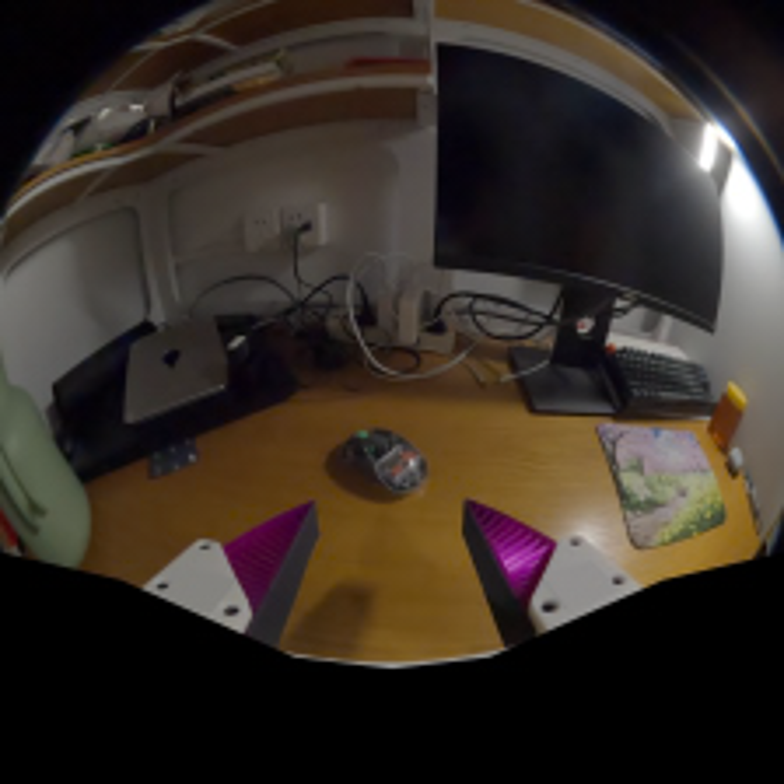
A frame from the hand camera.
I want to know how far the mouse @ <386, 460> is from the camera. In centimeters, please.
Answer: That's 29.5 centimeters.
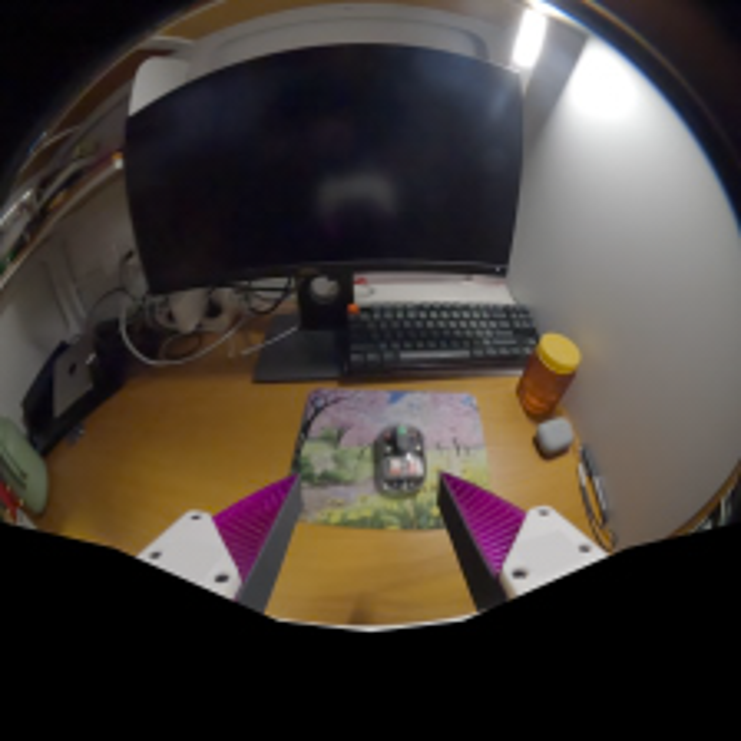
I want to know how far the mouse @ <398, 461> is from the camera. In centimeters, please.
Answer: That's 33.9 centimeters.
